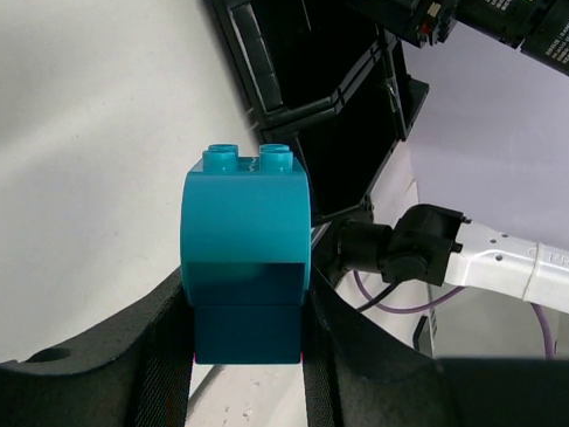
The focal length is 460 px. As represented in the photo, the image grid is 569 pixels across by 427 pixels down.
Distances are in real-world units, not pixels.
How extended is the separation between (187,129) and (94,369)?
0.318 m

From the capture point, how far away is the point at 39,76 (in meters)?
0.257

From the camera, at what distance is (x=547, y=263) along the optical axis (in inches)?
18.18

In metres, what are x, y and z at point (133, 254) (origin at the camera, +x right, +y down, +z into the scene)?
(-0.109, 0.030, 0.326)

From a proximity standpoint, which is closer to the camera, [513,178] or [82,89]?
[82,89]

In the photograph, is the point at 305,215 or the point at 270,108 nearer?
the point at 305,215

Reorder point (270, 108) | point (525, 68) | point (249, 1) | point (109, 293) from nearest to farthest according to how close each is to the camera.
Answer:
point (109, 293)
point (249, 1)
point (270, 108)
point (525, 68)

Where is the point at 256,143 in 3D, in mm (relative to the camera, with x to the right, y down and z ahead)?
(-28, -68, 443)

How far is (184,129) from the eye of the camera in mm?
359

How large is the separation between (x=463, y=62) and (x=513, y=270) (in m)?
0.349

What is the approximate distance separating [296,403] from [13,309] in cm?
38.5

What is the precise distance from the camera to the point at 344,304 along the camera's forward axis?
0.106 metres

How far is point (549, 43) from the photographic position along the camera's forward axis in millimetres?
325

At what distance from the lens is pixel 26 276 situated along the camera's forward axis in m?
0.259

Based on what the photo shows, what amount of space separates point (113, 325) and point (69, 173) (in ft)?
0.714

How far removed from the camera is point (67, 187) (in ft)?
0.909

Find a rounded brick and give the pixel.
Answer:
(247, 211)

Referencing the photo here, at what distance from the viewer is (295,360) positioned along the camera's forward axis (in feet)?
0.406
